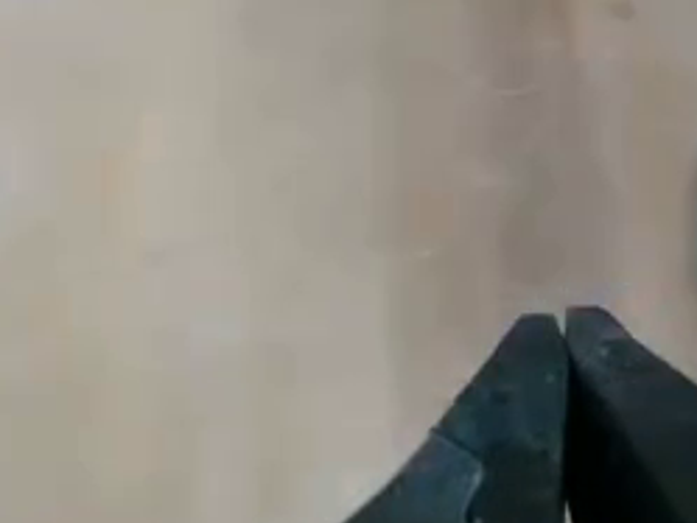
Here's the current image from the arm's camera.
Could you estimate how far pixel x=180, y=43 is from the camera? Use a full sentence.
The camera's distance to pixel x=180, y=43 comes out to 17.5 cm.

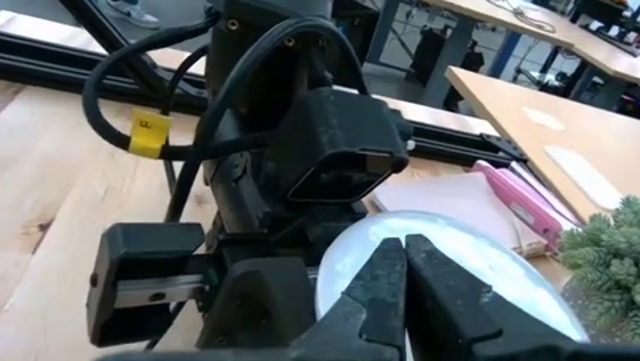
Could you estimate how far pixel x=462, y=285 is from the camera? Use a full sentence.
The camera's distance to pixel x=462, y=285 comes out to 7.5 cm.

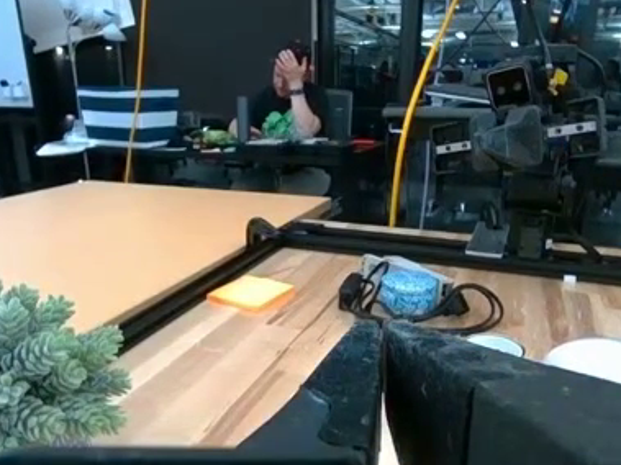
Could you estimate how far pixel x=258, y=108 is from the camera? Use a full sentence.
The camera's distance to pixel x=258, y=108 comes out to 272.8 cm.

